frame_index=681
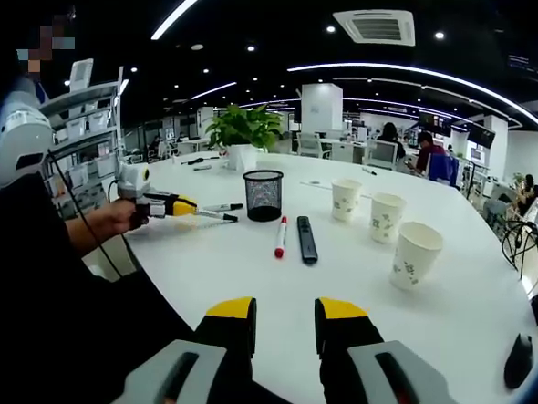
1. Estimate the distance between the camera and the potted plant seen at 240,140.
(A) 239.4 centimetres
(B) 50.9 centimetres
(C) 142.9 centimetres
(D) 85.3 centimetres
(D)
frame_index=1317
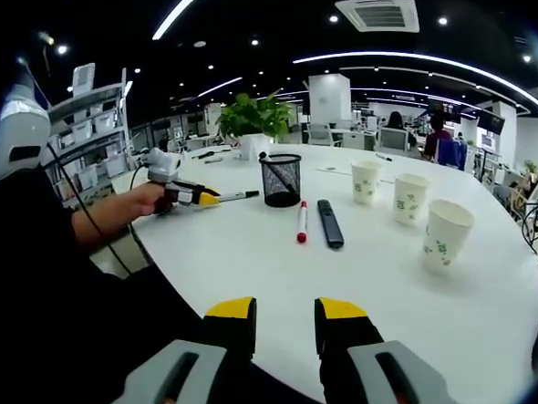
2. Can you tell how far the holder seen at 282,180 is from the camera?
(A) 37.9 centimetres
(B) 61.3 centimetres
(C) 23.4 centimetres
(A)
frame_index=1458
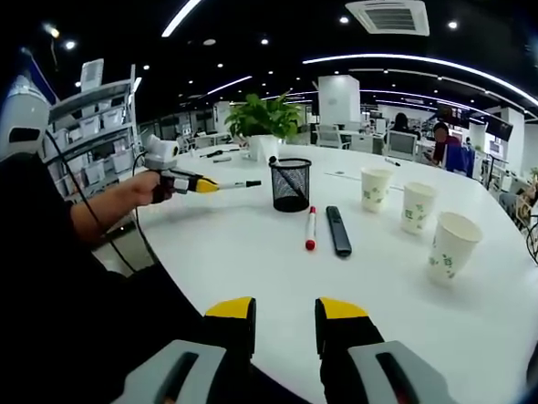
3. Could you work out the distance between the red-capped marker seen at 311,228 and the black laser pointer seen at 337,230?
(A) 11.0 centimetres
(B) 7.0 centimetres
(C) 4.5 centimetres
(C)
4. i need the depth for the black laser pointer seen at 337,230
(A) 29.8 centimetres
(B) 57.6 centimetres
(A)
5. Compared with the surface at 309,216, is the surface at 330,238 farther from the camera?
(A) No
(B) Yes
(A)
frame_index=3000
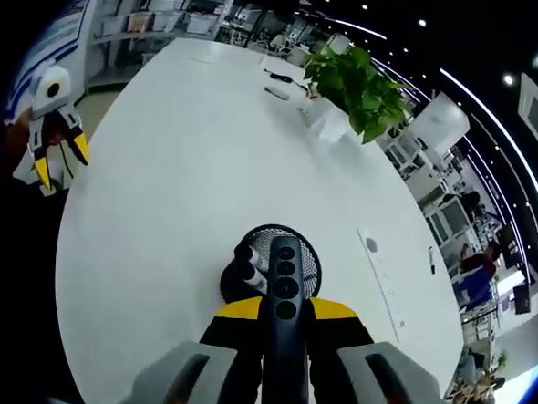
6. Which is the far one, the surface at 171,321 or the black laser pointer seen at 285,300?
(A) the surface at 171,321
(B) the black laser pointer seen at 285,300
(A)
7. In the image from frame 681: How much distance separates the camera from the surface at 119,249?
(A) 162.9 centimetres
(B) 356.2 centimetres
(A)
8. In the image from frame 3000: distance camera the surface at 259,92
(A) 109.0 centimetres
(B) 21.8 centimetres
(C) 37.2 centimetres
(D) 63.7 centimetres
(D)
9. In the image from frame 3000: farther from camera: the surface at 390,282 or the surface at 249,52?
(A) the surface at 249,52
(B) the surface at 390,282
(A)
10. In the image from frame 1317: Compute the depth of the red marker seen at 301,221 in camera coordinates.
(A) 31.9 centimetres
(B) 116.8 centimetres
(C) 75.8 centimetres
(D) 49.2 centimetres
(A)
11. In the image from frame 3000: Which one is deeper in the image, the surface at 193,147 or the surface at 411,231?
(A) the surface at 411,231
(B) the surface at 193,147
(A)
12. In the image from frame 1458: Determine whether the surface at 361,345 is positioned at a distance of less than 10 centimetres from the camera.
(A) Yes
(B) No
(A)
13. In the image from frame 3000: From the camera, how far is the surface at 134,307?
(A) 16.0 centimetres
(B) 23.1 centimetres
(A)
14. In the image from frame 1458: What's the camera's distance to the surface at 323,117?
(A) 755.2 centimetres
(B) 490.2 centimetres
(B)
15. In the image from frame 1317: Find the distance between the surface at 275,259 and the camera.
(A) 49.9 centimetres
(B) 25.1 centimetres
(B)
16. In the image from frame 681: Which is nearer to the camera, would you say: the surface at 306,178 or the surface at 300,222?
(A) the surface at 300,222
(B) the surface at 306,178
(A)
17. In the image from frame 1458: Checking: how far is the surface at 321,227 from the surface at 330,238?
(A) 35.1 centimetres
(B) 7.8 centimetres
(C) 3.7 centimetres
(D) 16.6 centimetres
(C)
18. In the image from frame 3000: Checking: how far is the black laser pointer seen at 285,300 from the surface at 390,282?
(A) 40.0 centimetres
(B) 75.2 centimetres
(A)
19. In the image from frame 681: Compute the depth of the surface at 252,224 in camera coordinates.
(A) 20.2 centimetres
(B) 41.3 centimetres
(B)
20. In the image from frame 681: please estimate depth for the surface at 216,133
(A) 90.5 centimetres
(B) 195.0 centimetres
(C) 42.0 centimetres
(A)
